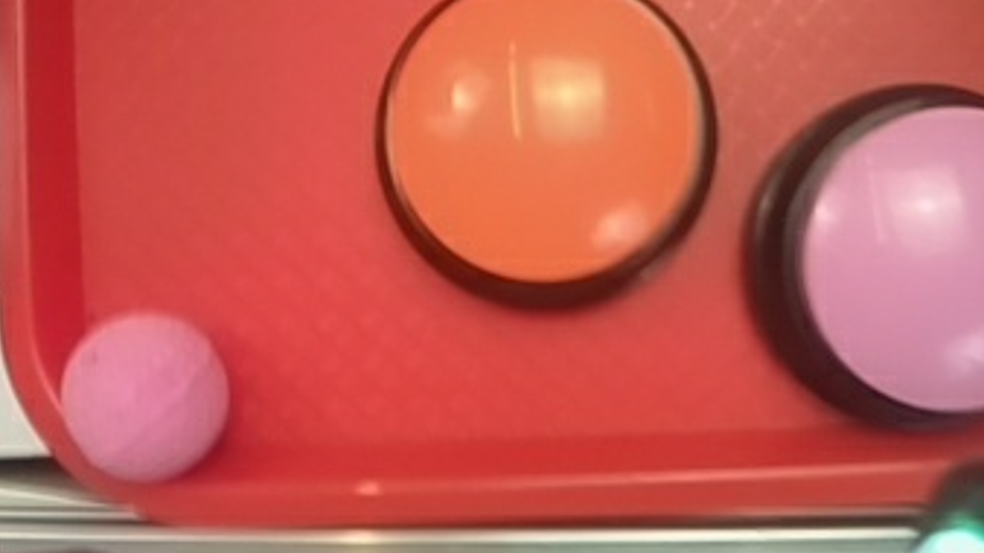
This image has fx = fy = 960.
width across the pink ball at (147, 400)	4.1 cm
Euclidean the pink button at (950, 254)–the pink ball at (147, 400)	19.8 cm
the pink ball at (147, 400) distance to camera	23.6 cm
